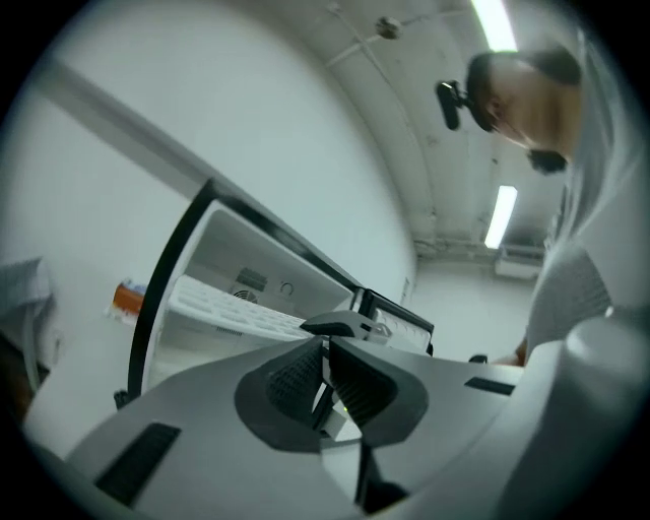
Which one is closer up, the spot at (291,240) or the spot at (387,183)?
Answer:
The spot at (291,240)
please estimate depth for the spot at (324,198)
I need it in inches.
Answer:
40.7 inches
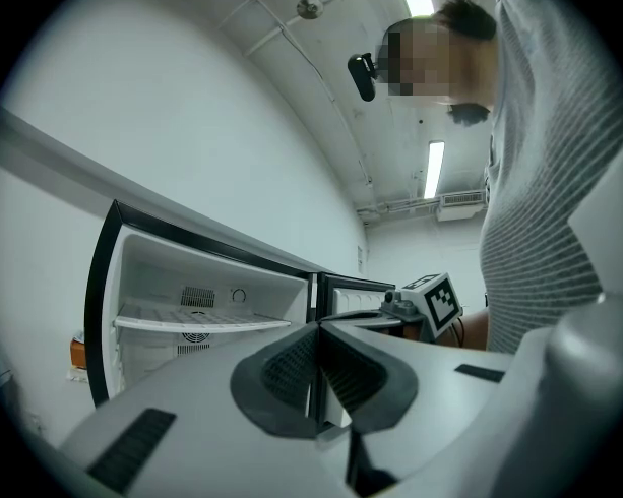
Which one is closer up, the spot at (339,288) or the spot at (392,200)?
Answer:
The spot at (339,288)
please estimate depth for the spot at (359,341)
I need it in inches.
Answer:
3.0 inches
